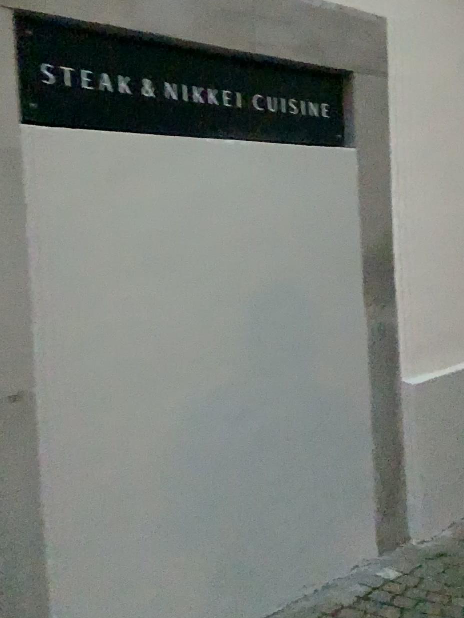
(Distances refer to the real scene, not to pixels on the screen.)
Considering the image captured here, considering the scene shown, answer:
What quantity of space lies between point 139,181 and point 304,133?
2.67 ft

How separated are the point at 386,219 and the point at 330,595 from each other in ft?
4.69

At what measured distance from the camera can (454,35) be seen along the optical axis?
12.2ft

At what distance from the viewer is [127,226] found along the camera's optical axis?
2282mm

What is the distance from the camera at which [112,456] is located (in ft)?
7.45

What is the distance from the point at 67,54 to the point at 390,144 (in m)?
1.53

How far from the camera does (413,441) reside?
3.36 metres

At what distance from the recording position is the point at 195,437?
2500 millimetres

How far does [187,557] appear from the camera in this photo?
8.18 ft

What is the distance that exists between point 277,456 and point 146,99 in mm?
1280

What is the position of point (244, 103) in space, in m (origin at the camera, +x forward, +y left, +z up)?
(2.66, -0.04, 0.70)

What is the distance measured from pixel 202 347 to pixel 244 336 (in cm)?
19

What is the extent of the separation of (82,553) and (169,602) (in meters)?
0.38

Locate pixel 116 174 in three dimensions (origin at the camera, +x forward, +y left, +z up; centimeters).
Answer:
(225, 33, 38)

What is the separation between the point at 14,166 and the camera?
2.01 m

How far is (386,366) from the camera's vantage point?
10.6 ft

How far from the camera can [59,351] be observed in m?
2.13

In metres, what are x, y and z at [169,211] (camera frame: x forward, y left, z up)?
(2.39, 0.19, 0.29)
